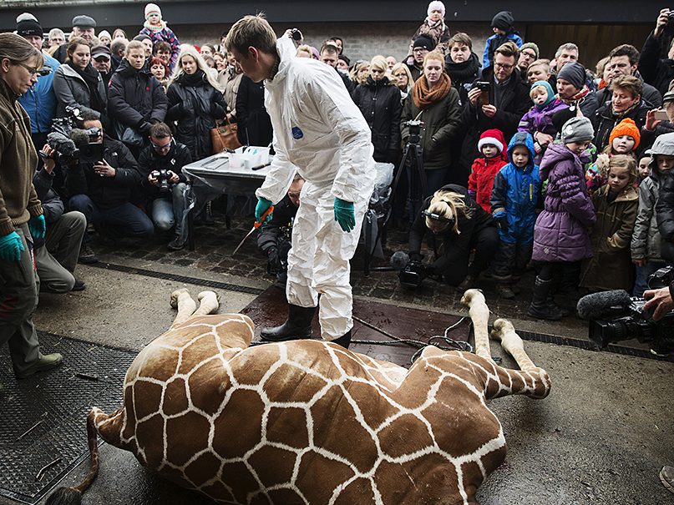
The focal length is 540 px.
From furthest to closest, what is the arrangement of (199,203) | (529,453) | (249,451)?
1. (199,203)
2. (529,453)
3. (249,451)

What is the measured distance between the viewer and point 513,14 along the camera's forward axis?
10.6 metres

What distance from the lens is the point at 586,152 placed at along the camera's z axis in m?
5.25

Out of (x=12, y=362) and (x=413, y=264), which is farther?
(x=413, y=264)

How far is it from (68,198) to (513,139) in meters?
4.72

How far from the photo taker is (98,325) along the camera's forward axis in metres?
4.38

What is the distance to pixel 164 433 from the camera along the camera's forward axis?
230 centimetres

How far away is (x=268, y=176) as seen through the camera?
4244 mm

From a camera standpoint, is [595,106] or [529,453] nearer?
[529,453]

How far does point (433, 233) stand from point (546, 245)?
105cm

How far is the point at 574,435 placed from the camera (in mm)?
3246

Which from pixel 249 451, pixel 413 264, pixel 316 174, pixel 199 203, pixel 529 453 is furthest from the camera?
pixel 199 203

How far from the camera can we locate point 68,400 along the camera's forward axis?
11.2 feet

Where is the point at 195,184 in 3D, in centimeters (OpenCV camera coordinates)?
(-168, -81, 633)

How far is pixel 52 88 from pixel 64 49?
5.33 ft

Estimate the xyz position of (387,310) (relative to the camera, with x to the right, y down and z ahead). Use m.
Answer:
(0.44, 0.51, 4.81)

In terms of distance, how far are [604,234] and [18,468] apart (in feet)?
15.9

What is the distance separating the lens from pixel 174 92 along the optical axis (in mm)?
6955

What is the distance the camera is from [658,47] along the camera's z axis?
6073 millimetres

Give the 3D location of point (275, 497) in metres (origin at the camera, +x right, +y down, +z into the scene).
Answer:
(-0.25, 0.99, 2.18)

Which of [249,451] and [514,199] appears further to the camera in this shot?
[514,199]

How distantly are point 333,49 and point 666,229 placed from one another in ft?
15.4

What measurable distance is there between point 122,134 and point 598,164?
211 inches
